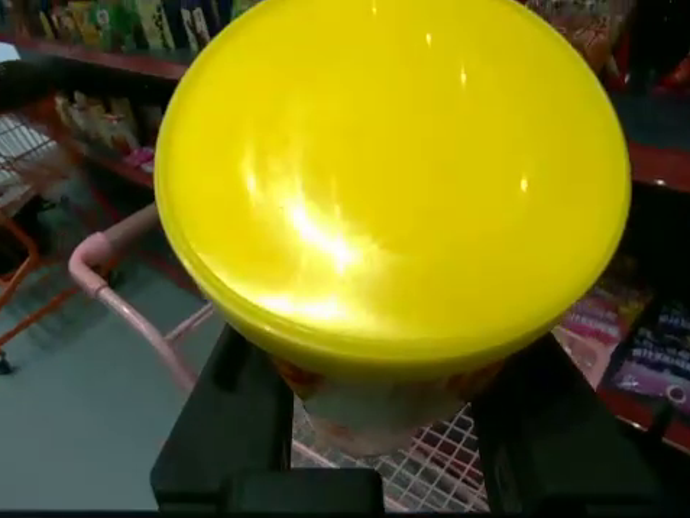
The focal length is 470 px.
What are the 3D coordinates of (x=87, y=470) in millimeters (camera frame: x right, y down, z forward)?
(-732, 604, 1315)

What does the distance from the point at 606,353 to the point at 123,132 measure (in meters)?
1.690

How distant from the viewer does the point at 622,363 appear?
0.772 meters

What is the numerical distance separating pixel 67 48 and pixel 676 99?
67.34 inches

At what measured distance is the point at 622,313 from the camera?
2.703ft

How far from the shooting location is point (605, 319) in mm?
820

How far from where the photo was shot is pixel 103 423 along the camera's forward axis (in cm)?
141.5

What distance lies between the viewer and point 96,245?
22.93 inches

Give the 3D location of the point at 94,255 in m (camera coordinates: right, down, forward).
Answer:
(-0.311, -0.004, 0.581)

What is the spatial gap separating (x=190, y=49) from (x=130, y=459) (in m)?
1.139

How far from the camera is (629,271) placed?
2.989 ft

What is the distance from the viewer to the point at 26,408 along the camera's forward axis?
4.864ft

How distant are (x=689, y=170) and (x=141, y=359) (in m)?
1.572

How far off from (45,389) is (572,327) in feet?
5.199

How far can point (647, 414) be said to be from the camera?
2.364ft

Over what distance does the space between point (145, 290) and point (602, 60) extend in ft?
5.854

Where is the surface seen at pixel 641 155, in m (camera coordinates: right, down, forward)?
(0.334, -0.116, 0.532)

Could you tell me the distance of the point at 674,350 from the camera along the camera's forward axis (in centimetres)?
77.7
